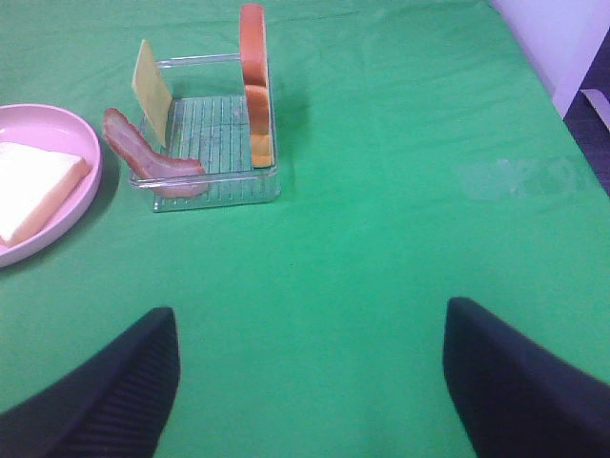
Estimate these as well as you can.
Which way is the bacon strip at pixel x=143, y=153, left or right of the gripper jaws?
left
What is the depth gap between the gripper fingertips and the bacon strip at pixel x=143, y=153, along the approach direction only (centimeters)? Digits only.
33.6
